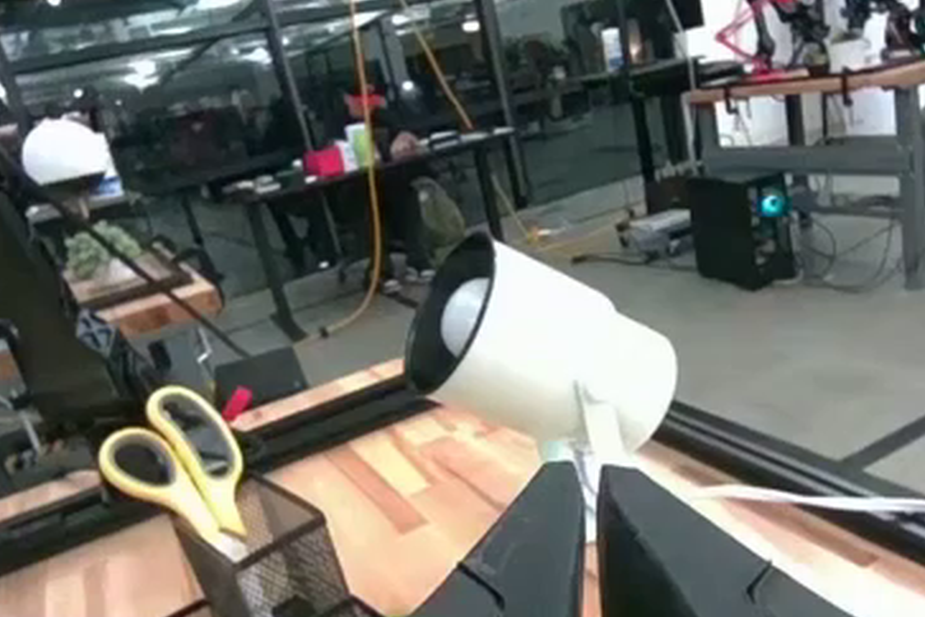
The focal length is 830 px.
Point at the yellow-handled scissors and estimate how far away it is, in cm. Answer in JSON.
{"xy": [174, 462], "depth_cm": 48.1}
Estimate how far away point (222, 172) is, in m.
4.479
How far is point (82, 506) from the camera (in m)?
0.721
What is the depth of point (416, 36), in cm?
463.2
